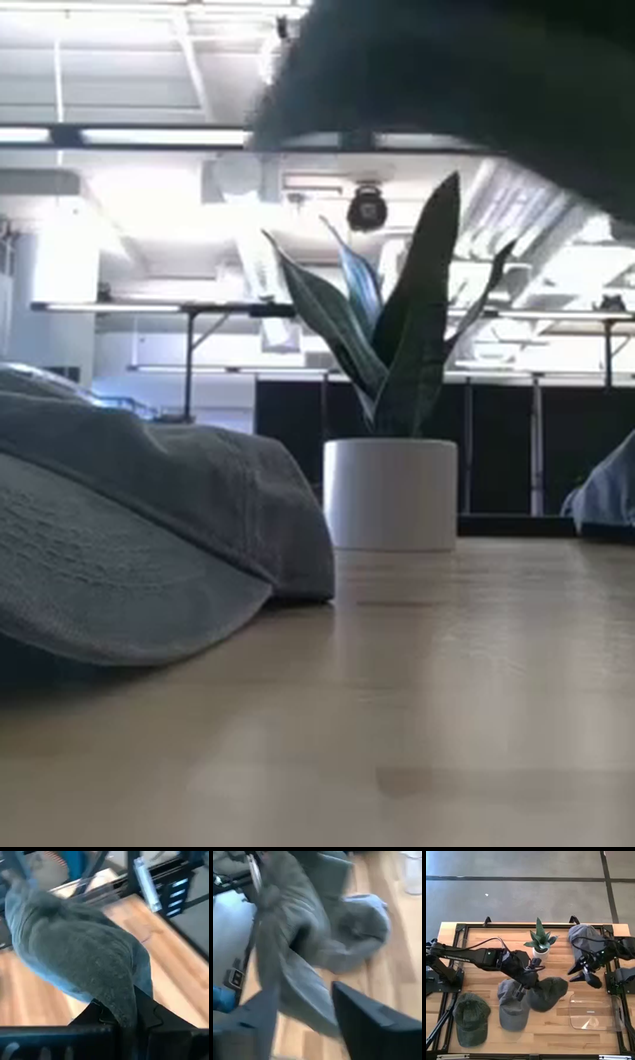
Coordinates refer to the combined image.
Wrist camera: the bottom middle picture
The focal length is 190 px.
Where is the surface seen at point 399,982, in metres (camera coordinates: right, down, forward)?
(0.157, 0.052, 0.392)

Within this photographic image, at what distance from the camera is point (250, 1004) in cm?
7.0

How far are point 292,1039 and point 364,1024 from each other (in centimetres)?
35.9

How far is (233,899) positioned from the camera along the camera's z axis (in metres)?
2.325

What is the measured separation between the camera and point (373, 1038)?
0.223ft

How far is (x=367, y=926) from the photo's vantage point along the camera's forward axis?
0.423 meters

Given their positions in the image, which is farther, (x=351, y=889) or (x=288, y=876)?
(x=351, y=889)

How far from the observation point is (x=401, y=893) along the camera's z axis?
1.624 ft

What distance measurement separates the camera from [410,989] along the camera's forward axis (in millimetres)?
380

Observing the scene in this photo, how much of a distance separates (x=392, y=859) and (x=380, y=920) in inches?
10.24

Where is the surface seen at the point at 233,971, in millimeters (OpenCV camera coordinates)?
(-221, 42, 467)

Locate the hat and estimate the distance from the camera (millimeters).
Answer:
[363, 922], 424 millimeters

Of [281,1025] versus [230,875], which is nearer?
[281,1025]

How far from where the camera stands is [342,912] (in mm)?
431

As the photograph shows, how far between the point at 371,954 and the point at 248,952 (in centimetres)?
35.1

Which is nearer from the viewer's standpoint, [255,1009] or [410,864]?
[255,1009]

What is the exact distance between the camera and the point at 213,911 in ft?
7.653

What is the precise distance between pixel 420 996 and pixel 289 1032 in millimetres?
263
